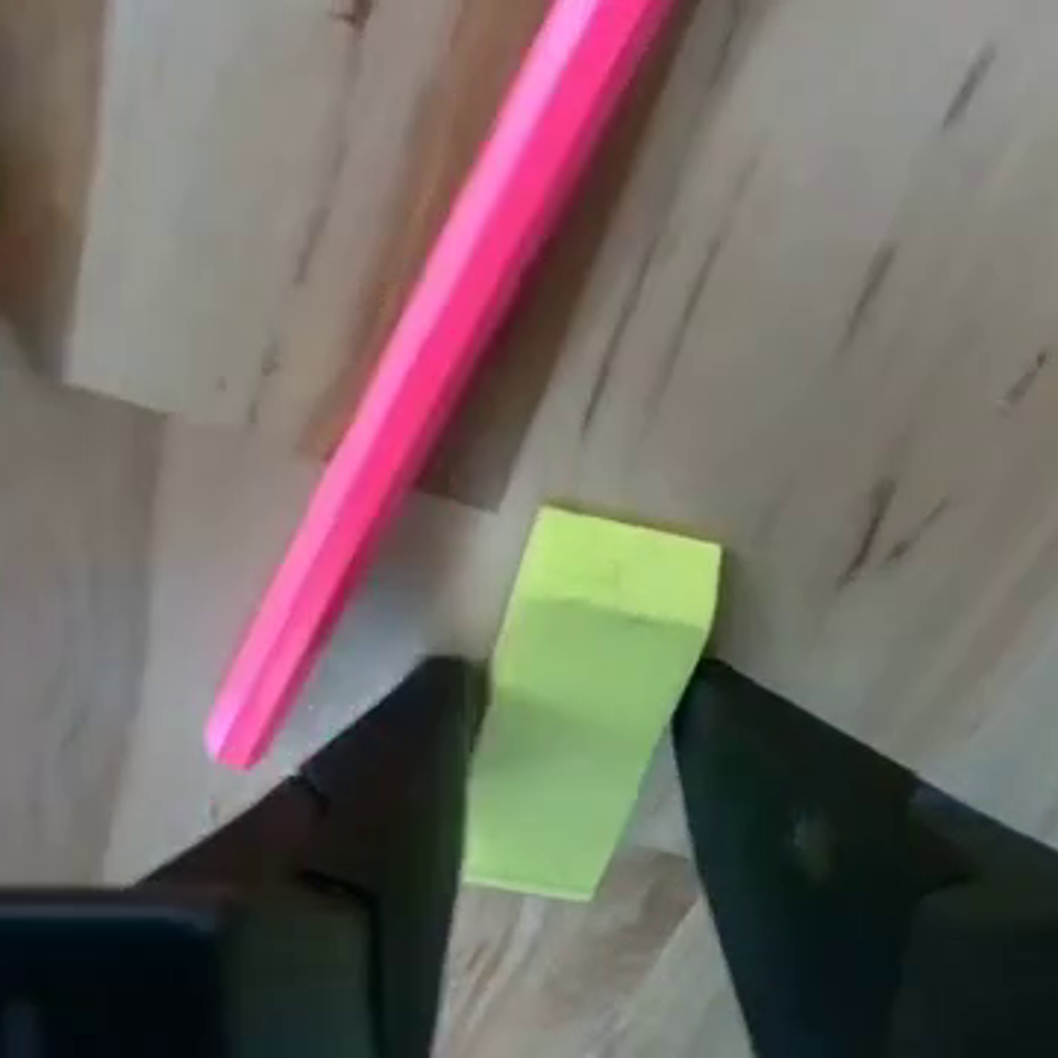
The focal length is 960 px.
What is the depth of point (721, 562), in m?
0.091
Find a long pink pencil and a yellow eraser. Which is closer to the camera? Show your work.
Long pink pencil: pixel (592, 45), depth ≈ 6.6 cm
Yellow eraser: pixel (618, 583), depth ≈ 8.8 cm
Comparison: 6.6 < 8.8
Closer to the camera: long pink pencil
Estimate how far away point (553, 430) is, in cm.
8.5
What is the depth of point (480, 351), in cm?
7.9
